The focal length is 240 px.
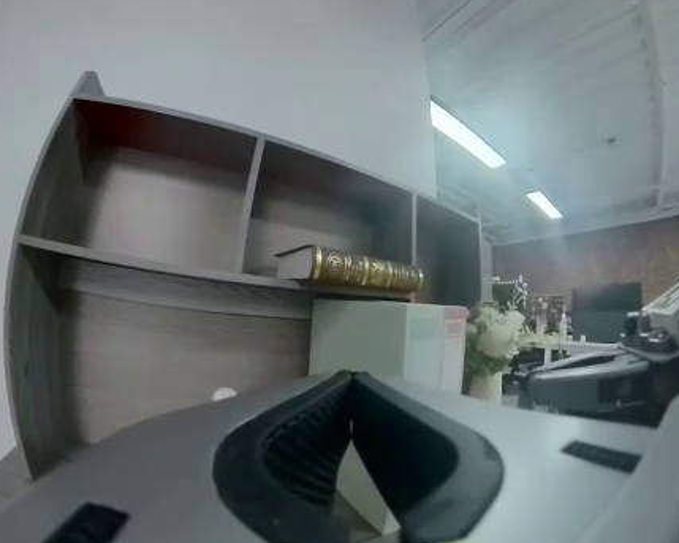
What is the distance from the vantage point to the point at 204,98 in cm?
39.8

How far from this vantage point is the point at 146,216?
13.52 inches

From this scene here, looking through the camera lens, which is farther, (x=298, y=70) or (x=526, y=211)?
(x=526, y=211)

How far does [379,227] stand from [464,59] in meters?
2.02

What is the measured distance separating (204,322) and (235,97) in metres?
0.47

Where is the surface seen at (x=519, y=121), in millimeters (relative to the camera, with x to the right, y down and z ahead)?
(1904, -1577, 1875)

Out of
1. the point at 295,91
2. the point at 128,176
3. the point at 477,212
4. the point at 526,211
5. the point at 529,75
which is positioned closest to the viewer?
the point at 128,176

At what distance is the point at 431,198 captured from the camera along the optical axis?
1.586 ft

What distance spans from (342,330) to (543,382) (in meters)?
0.27

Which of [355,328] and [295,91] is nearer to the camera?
[355,328]

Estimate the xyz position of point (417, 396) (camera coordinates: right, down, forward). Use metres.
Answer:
(0.030, 0.050, 0.086)

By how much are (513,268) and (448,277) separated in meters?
5.18

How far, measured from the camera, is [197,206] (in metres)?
0.39

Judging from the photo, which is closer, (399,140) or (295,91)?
(295,91)

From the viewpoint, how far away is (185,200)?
1.234 feet

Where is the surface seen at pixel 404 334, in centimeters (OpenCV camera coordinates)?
(7.1, 7.1, 25.6)

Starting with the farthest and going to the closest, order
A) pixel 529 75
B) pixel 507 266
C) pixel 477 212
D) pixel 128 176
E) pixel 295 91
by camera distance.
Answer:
pixel 507 266 > pixel 529 75 > pixel 477 212 > pixel 295 91 > pixel 128 176

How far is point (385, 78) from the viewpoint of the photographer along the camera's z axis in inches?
25.87

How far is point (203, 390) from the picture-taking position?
0.37 metres

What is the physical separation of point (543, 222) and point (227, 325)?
5.65 metres

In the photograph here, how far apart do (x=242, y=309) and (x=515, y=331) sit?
499 millimetres

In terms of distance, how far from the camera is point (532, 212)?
12.539 ft

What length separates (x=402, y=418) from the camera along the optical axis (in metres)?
0.07
